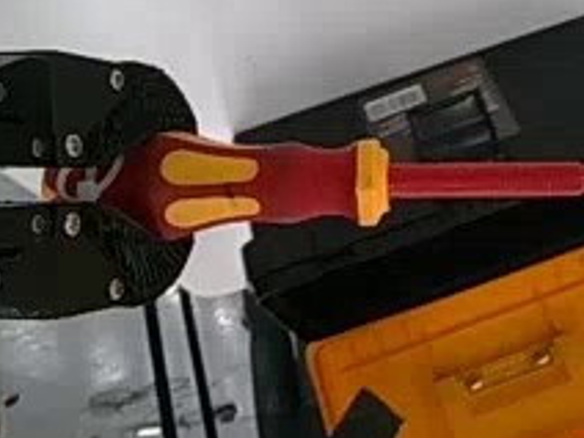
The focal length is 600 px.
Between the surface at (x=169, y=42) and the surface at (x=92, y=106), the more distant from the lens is the surface at (x=169, y=42).
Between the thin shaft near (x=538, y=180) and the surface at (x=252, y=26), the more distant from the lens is the surface at (x=252, y=26).
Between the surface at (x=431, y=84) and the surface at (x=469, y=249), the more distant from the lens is the surface at (x=469, y=249).
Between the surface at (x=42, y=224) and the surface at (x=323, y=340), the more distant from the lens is the surface at (x=323, y=340).
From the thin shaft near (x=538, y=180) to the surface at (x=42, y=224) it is 12.8 cm.
